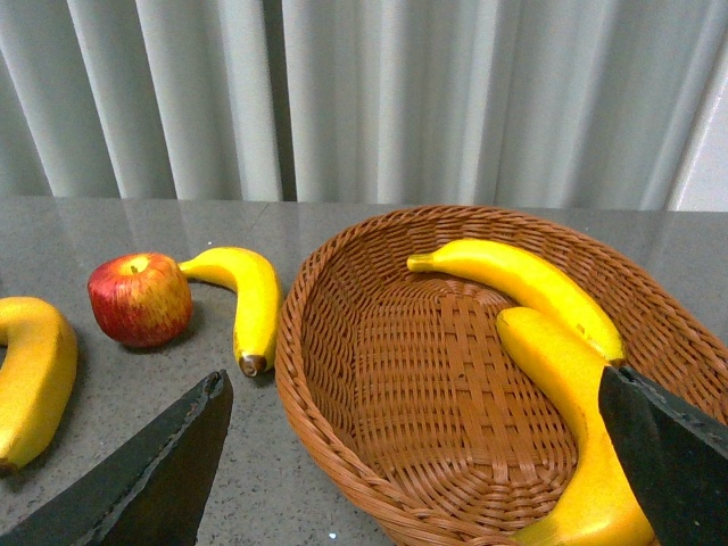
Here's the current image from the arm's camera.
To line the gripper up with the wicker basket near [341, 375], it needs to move 2.4 cm to the left.
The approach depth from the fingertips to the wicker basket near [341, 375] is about 15.6 cm.
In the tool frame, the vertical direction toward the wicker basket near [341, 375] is down.
